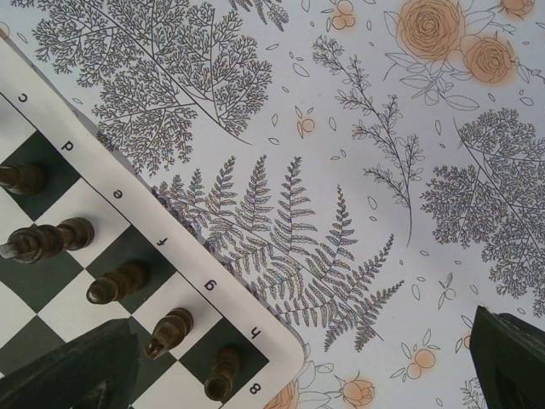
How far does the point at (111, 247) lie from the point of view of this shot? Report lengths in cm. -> About 21.5 centimeters
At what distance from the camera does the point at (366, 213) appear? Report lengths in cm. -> About 21.1 centimeters
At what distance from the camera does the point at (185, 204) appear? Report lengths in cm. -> About 21.4 centimeters
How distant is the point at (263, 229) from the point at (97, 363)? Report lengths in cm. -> About 13.6 centimeters
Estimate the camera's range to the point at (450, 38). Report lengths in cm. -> About 20.7 centimeters
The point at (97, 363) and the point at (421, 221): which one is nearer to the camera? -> The point at (97, 363)
